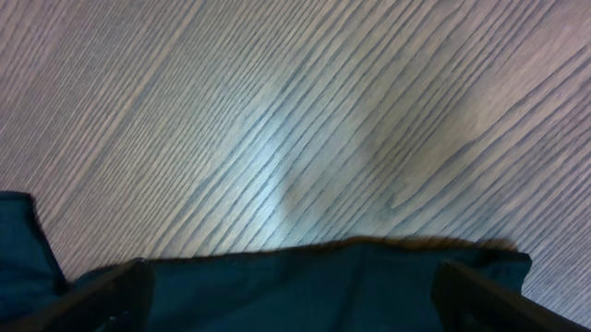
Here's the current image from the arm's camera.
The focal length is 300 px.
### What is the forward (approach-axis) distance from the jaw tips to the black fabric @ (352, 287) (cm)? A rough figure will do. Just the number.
10

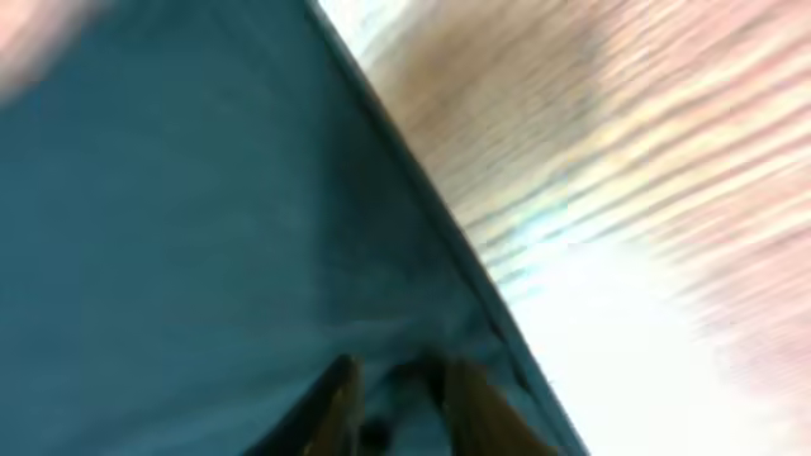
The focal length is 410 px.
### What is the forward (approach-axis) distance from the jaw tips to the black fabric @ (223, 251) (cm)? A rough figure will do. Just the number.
7

